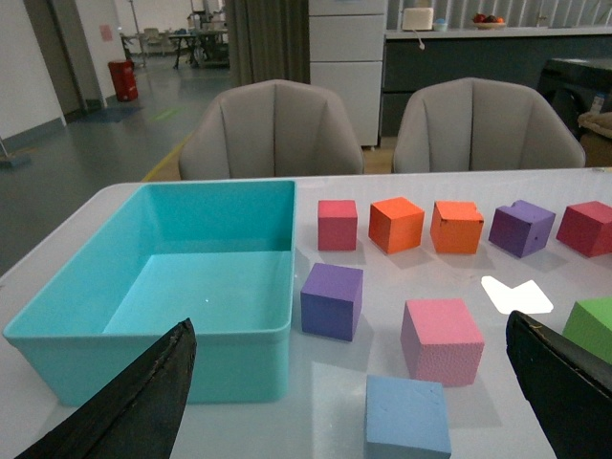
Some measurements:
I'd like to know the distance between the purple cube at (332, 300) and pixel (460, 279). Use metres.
0.223
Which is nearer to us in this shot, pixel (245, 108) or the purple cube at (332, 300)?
purple cube at (332, 300)
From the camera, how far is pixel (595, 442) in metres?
0.074
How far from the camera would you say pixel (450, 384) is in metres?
0.371
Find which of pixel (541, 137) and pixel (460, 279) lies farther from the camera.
pixel (541, 137)
